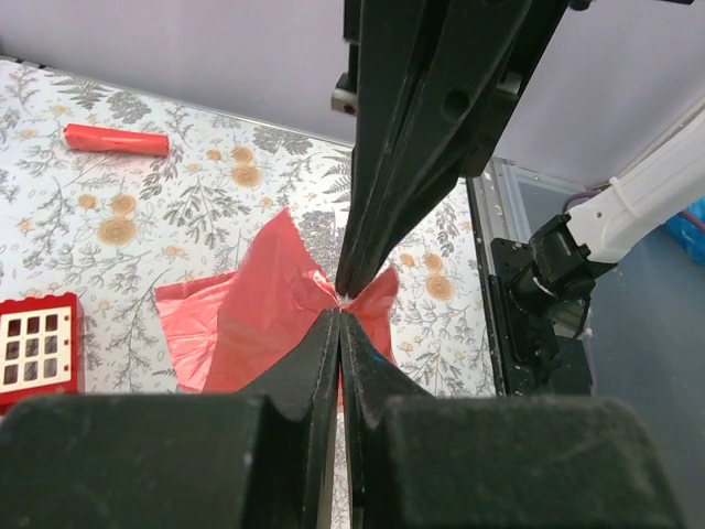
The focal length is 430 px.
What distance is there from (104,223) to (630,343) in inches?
28.60

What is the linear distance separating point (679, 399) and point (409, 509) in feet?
2.441

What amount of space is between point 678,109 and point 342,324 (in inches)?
31.53

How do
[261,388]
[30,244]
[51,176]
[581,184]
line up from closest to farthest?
[261,388], [30,244], [51,176], [581,184]

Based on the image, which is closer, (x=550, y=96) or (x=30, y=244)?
(x=30, y=244)

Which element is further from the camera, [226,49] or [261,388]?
[226,49]

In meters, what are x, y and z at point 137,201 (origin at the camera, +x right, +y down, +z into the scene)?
(-0.252, -0.082, 0.524)

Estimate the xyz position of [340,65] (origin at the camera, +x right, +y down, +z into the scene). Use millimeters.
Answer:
(-4, -293, 622)

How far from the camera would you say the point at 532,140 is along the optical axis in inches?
29.23

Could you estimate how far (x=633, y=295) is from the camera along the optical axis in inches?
26.76

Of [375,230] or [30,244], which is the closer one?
[375,230]

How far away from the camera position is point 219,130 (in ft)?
2.063

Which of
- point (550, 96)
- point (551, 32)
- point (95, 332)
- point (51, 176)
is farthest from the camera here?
point (550, 96)

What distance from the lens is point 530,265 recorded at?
0.565m

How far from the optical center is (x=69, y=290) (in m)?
0.444

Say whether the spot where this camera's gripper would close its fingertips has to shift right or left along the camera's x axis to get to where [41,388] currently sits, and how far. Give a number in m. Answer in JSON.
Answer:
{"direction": "left", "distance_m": 0.254}

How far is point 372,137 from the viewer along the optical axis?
148 millimetres

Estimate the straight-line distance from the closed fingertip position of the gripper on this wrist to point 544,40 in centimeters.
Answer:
12.2

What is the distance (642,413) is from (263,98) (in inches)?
27.35

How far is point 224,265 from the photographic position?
509 millimetres

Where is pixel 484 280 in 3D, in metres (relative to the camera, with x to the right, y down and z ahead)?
(0.203, 0.017, 0.625)

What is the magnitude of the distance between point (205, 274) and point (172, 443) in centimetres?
48.7

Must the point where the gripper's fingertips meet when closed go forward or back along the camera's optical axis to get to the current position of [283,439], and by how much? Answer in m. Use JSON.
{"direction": "back", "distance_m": 0.108}

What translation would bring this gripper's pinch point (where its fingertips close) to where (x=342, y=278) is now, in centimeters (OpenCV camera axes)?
(0.1, -1.4, 1.9)

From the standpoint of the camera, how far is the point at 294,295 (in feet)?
0.551

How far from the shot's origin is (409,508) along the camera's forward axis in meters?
0.030

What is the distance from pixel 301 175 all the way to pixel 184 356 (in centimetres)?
30.6
